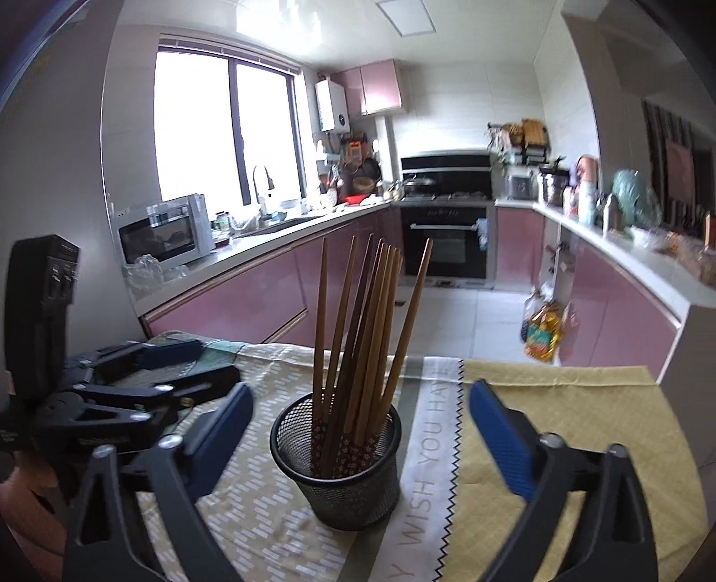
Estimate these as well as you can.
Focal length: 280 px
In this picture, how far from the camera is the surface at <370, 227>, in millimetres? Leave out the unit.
1982
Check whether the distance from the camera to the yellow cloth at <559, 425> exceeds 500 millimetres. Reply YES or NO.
NO
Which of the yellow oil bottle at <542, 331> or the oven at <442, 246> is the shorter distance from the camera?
yellow oil bottle
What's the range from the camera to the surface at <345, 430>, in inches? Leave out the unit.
7.3
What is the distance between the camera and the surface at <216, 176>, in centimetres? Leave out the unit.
142.8
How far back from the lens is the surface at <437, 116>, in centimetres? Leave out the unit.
218.5
